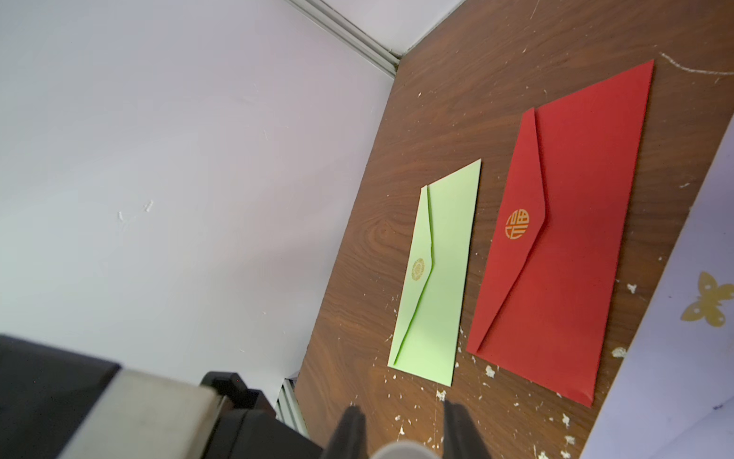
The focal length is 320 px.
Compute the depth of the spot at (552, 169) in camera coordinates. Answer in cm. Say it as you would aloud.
Twenty-six centimetres.
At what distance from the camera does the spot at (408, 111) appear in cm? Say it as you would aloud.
Sixty-one centimetres.
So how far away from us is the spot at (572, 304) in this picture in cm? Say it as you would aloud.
Twenty centimetres.
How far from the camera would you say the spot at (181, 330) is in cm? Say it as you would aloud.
Sixty-four centimetres.
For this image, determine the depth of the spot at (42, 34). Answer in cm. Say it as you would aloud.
Fifty-five centimetres.
